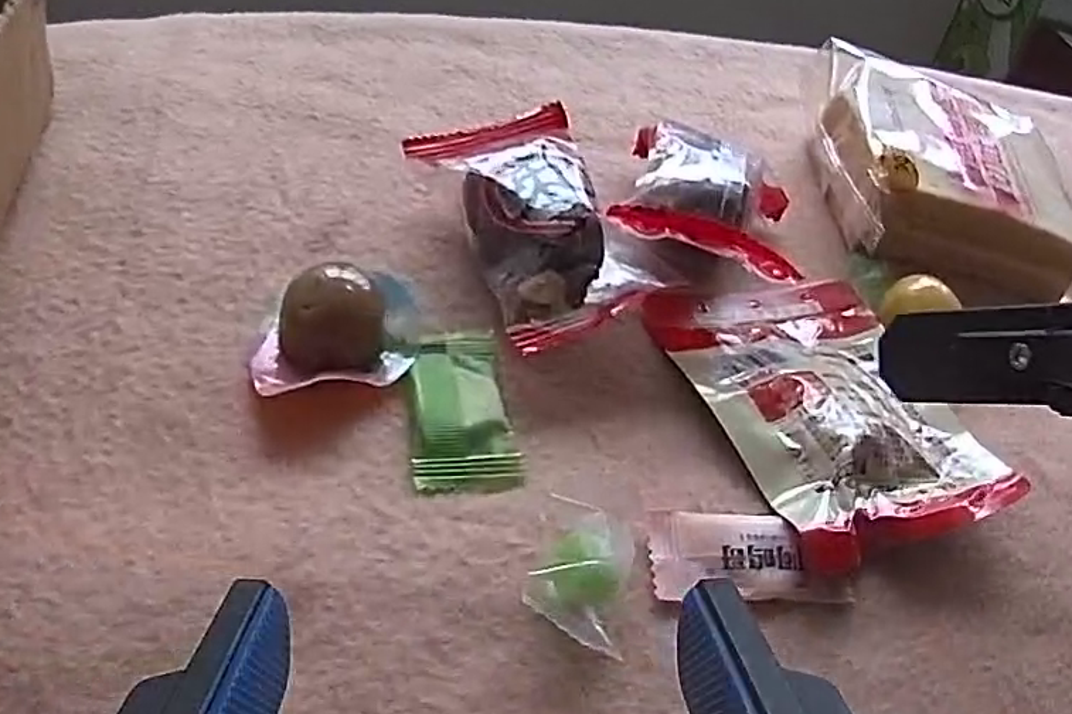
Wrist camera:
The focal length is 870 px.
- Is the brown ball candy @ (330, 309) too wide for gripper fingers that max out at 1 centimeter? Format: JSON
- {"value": true}
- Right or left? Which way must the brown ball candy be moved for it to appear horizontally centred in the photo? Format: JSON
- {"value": "right"}
